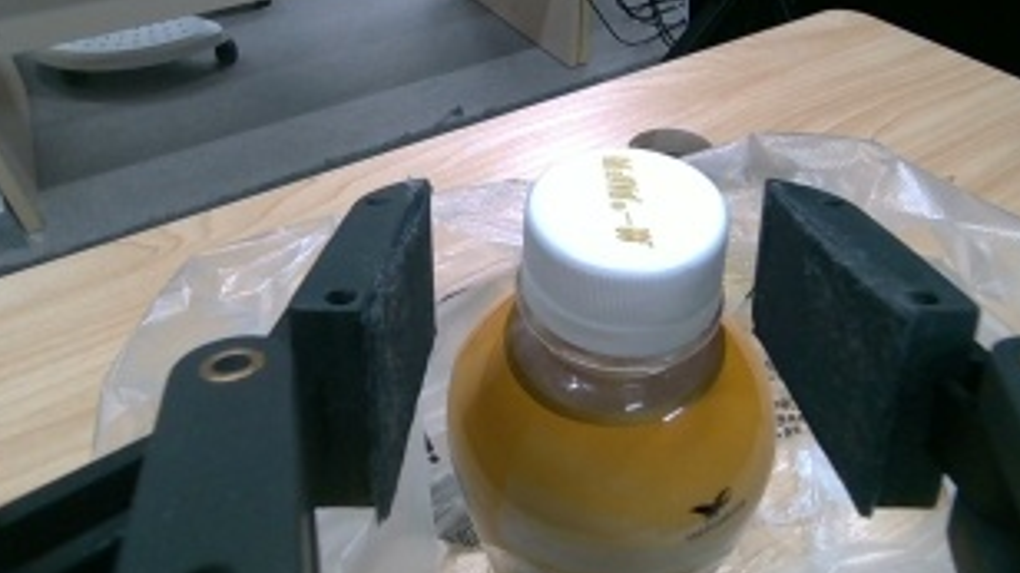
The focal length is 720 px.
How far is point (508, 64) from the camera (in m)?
1.746
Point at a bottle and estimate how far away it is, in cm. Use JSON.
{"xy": [611, 405], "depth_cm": 10.7}
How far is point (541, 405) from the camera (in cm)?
11.1
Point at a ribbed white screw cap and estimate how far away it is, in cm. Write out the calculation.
Position in the image: (624, 207)
Edge pixels: (526, 245), (724, 260)
Size in pixels = sqrt((724 - 526)**2 + (260 - 245)**2) = 199 px
Real size ~ 2.7 cm
Distance = focal length * real size / size in pixels = 720 * 2.7 / 199 = 9.8 cm
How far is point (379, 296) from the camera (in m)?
0.075
